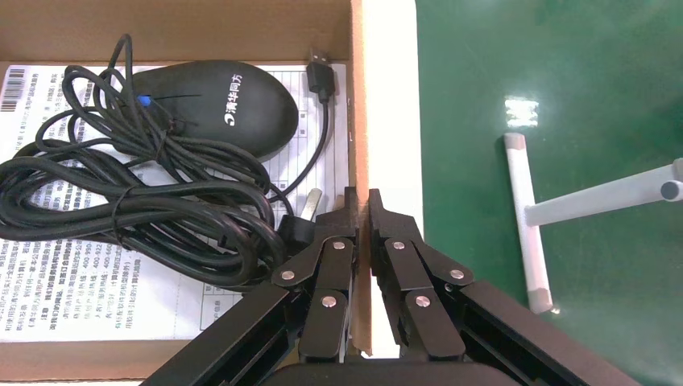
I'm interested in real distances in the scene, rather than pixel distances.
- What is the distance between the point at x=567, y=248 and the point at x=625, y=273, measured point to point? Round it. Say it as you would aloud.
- Eighteen centimetres
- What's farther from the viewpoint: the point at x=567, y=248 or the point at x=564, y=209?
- The point at x=567, y=248
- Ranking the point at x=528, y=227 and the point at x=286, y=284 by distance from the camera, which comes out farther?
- The point at x=528, y=227
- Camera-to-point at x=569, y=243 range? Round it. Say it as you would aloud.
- Ninety-two centimetres
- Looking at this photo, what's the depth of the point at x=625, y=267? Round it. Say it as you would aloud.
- Ninety-four centimetres
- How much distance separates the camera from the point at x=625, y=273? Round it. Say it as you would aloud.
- Ninety-three centimetres
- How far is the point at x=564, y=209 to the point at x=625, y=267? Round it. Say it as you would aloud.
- Thirty-seven centimetres
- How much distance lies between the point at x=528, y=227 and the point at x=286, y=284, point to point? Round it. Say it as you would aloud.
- Ninety-four centimetres
